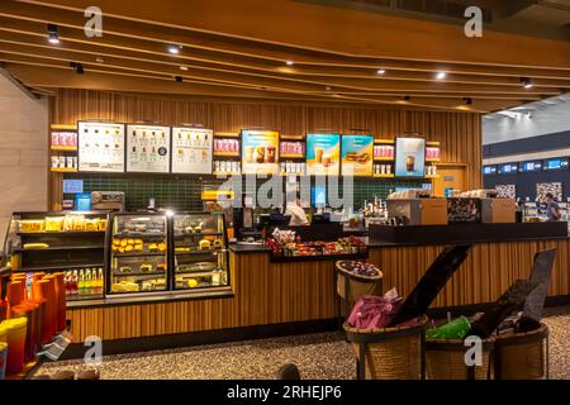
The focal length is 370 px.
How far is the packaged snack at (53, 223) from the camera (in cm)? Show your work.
Edge pixels: (44, 224), (62, 224)
True span ≈ 19.5 cm
Apparent span = 62 − 44 = 18 px
Depth = focal length × true span ÷ apparent span = 370 × 19.5 ÷ 18 = 400.8 cm
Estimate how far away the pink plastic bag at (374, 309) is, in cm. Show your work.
Edge pixels: (346, 319), (402, 303)
True span ≈ 36.9 cm
Apparent span = √((402 − 346)² + (319 − 303)²) = 58 px
Depth = focal length × true span ÷ apparent span = 370 × 36.9 ÷ 58 = 235.4 cm
